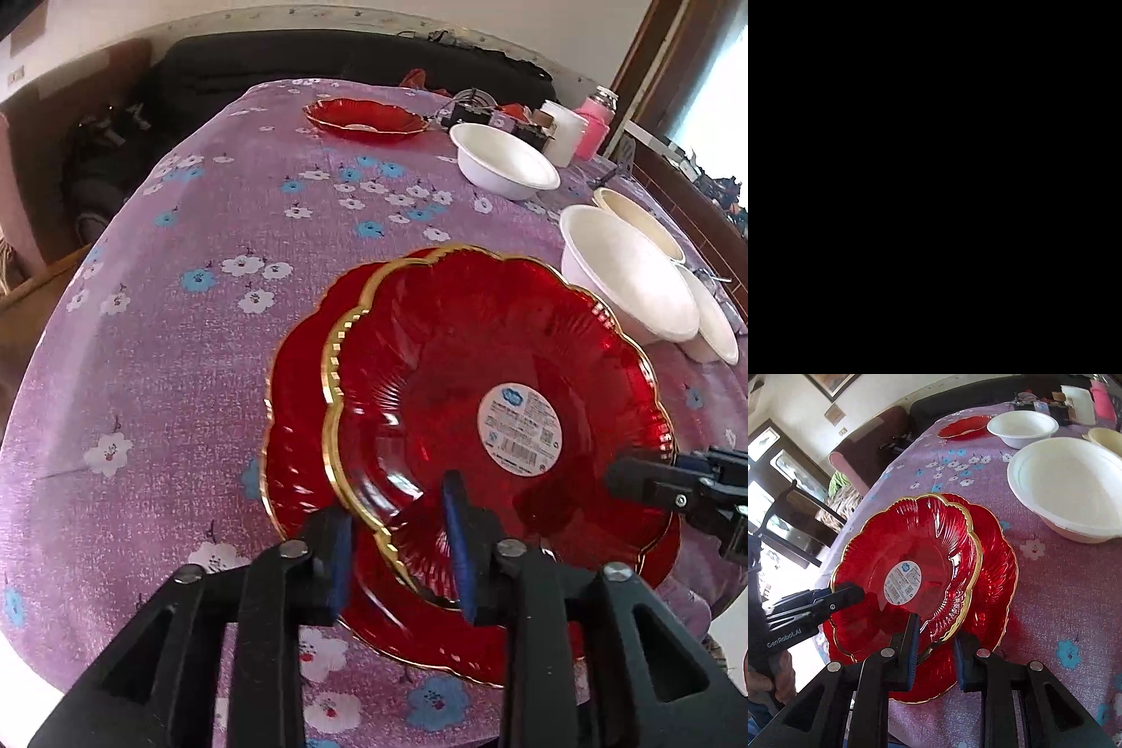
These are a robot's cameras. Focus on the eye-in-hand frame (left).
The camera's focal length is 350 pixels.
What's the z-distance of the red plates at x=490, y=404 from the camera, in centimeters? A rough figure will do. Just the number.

15

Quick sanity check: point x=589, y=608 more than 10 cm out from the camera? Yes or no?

no

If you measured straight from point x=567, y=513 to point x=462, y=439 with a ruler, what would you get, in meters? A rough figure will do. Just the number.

0.06

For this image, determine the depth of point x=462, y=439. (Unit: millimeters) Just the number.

135

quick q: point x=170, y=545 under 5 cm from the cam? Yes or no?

no

